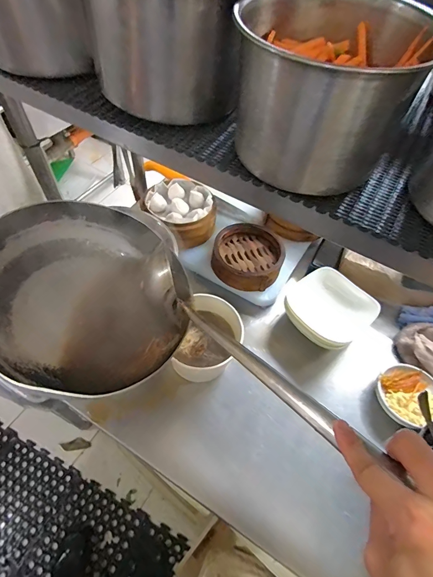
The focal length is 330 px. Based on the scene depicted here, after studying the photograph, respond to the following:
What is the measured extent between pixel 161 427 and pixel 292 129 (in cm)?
51.4

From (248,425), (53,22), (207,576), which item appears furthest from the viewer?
(207,576)

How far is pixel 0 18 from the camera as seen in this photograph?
30.8cm

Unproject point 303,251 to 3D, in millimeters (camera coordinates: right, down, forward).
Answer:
(199, -85, 755)

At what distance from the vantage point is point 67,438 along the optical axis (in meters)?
1.276

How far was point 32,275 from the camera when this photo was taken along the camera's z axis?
1.566 ft

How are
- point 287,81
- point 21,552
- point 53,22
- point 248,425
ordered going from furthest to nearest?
point 21,552, point 248,425, point 53,22, point 287,81

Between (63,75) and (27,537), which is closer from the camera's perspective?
(63,75)

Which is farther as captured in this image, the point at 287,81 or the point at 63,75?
the point at 63,75

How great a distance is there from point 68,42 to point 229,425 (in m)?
0.567

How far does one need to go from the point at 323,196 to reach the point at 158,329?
11.85 inches

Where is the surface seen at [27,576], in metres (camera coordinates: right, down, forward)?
(-0.600, 0.916, 1.047)

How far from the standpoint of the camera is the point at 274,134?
0.250 m

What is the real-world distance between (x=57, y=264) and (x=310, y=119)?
0.417 m

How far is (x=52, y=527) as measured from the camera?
112.5 cm

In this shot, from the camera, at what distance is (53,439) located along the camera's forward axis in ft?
4.172

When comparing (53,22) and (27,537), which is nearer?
(53,22)

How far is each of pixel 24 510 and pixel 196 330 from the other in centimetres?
110.3

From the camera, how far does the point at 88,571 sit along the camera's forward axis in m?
1.062

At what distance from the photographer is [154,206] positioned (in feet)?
2.388

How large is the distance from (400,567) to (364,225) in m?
0.207

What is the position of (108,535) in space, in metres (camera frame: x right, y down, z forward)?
(-0.370, 0.844, 1.125)

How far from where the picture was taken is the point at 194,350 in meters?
0.553
